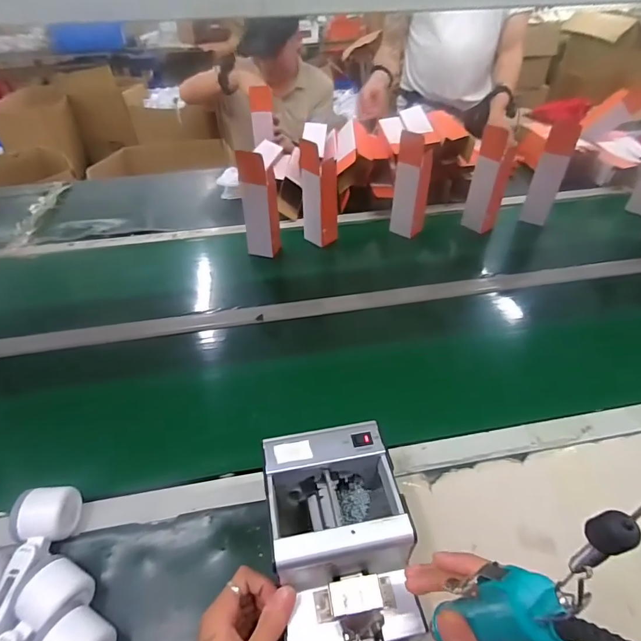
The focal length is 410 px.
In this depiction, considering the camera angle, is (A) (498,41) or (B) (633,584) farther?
(A) (498,41)

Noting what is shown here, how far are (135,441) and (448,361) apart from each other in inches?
35.18

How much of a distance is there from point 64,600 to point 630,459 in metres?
0.685

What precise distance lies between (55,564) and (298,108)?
1.460 metres

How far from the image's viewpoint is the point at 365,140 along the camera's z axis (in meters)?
1.085

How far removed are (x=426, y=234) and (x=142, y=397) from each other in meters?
0.957

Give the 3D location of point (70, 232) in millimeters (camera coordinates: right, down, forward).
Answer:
(-617, -217, 1003)

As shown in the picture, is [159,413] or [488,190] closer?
[488,190]

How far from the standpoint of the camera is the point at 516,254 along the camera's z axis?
106.4 cm

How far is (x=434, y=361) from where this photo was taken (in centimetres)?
88.7

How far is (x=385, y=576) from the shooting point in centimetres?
38.3

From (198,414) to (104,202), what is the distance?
2.281 ft

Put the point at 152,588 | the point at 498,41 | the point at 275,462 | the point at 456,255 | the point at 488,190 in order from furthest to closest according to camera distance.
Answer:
the point at 498,41, the point at 456,255, the point at 488,190, the point at 152,588, the point at 275,462

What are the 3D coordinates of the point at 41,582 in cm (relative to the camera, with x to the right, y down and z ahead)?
(-27.8, 26.1, 40.3)

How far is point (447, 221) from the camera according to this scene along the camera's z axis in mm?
1129

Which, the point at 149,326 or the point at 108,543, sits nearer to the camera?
the point at 108,543

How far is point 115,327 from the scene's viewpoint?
3.678 ft

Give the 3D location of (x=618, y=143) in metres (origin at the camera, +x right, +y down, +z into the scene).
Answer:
(0.938, -0.558, 1.292)

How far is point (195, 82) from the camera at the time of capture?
4.380 feet

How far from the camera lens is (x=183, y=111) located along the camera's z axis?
2412mm

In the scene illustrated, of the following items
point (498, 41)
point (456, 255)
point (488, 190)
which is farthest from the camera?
point (498, 41)

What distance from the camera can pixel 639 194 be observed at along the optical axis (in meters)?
1.075

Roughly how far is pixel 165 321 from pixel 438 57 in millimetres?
1199
